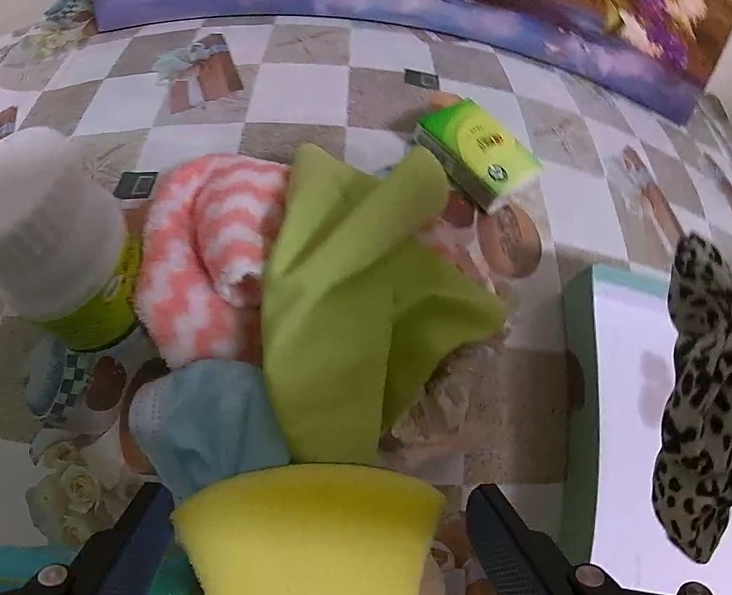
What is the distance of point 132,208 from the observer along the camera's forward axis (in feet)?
0.683

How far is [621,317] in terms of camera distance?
0.711 feet

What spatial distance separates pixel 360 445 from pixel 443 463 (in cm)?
5.5

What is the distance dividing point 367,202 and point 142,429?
0.116m

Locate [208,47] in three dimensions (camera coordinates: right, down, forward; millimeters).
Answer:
(-113, -202, 276)

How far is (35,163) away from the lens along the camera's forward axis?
0.315 feet

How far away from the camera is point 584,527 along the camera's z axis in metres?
0.148

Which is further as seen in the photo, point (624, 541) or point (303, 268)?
point (624, 541)

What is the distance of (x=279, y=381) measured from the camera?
0.439 ft

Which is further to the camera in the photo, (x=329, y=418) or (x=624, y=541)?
(x=624, y=541)

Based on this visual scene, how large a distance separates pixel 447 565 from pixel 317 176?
0.175m

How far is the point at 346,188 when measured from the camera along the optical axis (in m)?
0.169

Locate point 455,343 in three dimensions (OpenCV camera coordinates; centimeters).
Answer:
(3.3, 1.6, 15.2)

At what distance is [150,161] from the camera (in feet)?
0.731

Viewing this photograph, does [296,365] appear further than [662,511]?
Yes

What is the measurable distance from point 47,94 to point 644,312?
45.3 centimetres

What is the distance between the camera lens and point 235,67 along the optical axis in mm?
266

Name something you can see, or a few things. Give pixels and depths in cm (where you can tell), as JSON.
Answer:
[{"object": "tray", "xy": [618, 384], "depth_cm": 20.0}, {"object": "pink-and-white fuzzy cloth", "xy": [208, 259], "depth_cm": 15.1}, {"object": "scrunchie", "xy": [708, 398]}, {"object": "green cloth", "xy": [354, 301], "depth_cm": 15.2}, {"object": "white-capped green bottle", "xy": [42, 238], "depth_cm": 9.8}, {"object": "light blue cloth", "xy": [215, 426], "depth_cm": 13.7}]
